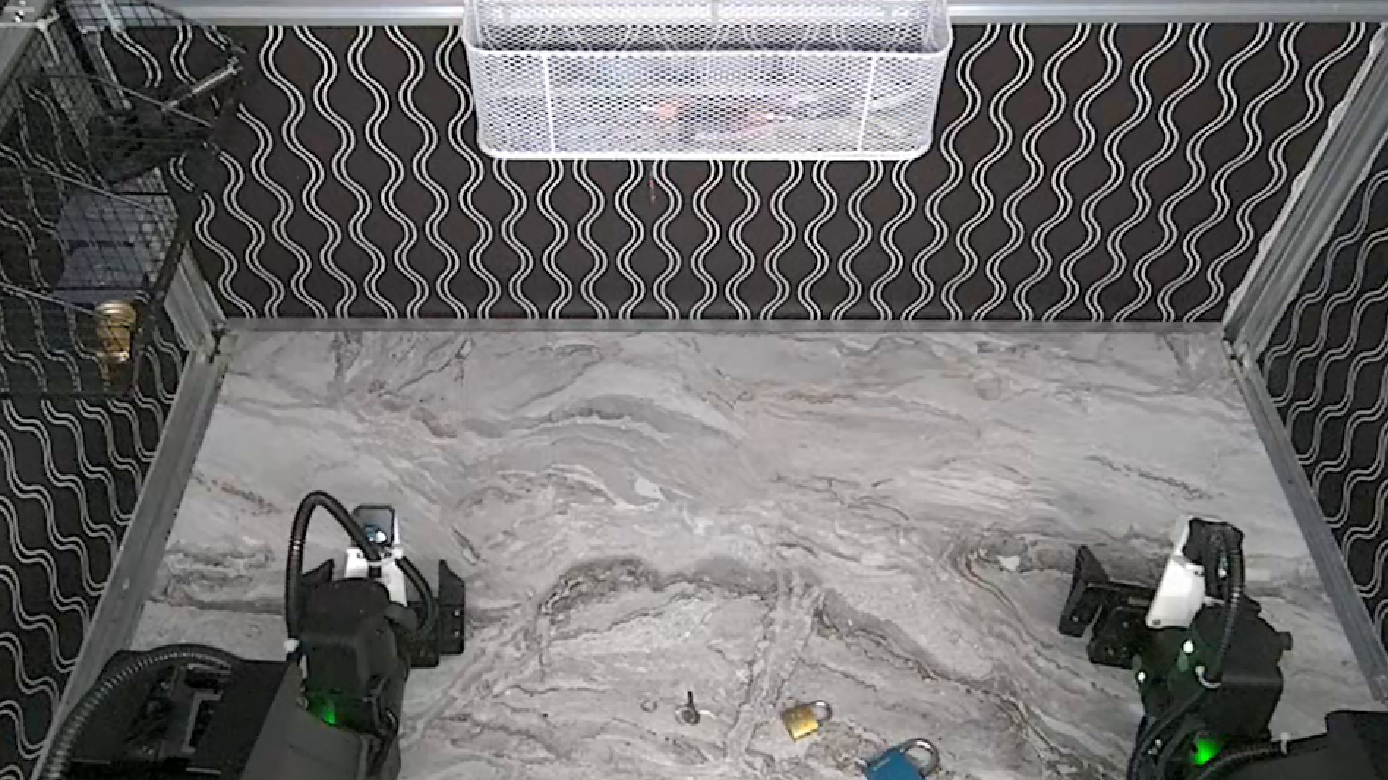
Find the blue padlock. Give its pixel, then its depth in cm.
(902, 773), 89.9 cm
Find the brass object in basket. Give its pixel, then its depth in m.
(113, 315), 0.826 m
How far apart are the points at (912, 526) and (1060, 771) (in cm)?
26.1
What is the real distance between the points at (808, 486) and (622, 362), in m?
0.253
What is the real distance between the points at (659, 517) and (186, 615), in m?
0.446
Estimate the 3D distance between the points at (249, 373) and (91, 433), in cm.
18.7
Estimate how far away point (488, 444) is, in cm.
112.3
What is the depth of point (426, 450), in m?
1.119
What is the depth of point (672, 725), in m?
0.932
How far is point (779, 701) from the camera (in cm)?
94.5
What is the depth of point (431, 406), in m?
1.153
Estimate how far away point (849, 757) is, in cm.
91.5
